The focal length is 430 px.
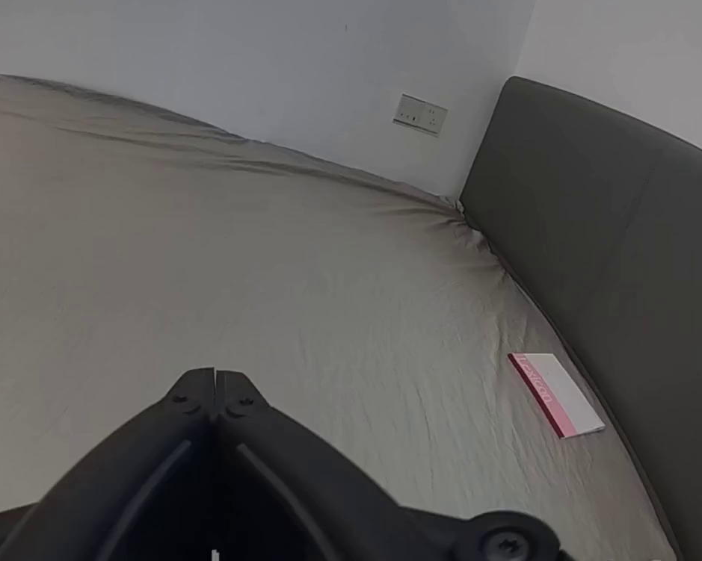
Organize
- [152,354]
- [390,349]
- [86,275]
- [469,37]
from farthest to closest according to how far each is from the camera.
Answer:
[469,37] → [390,349] → [86,275] → [152,354]

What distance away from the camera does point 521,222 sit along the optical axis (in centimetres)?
118.2

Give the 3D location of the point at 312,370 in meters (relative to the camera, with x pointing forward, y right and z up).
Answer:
(0.582, -0.049, -0.123)

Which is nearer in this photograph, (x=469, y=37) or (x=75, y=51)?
(x=75, y=51)

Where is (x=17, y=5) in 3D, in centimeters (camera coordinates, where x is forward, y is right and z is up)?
(87.9, -105.6, 90.3)

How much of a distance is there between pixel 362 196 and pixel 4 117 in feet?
3.402

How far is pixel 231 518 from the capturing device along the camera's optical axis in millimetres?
89

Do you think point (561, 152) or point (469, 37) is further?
point (469, 37)

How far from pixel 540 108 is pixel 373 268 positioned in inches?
29.36

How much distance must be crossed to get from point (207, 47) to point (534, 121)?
1034 mm

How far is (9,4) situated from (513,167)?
5.763 feet

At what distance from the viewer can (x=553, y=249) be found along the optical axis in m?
1.038

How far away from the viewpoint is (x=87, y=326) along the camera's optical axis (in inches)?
17.94

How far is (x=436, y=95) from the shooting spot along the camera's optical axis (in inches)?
53.33

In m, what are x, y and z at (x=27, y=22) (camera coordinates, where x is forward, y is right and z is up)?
(0.924, -1.030, 0.846)

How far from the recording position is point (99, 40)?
103.1cm

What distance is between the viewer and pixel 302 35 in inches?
45.93

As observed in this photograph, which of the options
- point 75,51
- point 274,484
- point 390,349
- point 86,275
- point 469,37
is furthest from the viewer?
point 469,37

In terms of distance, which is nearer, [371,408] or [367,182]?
[371,408]

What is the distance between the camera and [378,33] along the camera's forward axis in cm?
120.6

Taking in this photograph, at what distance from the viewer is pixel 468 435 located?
60.1cm

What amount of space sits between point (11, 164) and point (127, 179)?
25.6 cm

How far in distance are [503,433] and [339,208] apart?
0.680m
